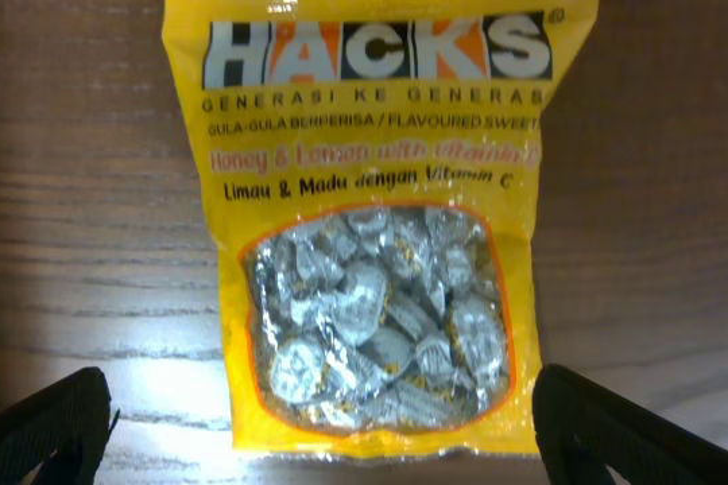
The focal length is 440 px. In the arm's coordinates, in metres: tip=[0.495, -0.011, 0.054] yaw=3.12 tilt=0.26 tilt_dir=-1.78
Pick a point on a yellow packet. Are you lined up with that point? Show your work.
Yellow packet: pixel (363, 103)
Going straight down, the gripper lands at: (309, 337)
Offset right in the picture ≈ 0.014 m
Offset up in the picture ≈ 0.066 m
Picture right, in the arm's axes = (cos(yaw), sin(yaw)) = (cos(3.12), sin(3.12)) = (-1.000, 0.022)
Picture up, in the arm's axes = (-sin(yaw), cos(yaw)) = (-0.022, -1.000)
Move = offset right × picture right + offset up × picture up = 0.014 × (-1.000, 0.022) + 0.066 × (-0.022, -1.000) = (-0.015, -0.066) m
Target = tip + move = (0.495, -0.011) + (-0.015, -0.066) = (0.480, -0.077) m
Length of the move = √((-0.015)² + (-0.066)²) = 0.068 m
Lined up (within 0.02 m)? 0.068 ≥ 0.02, so no
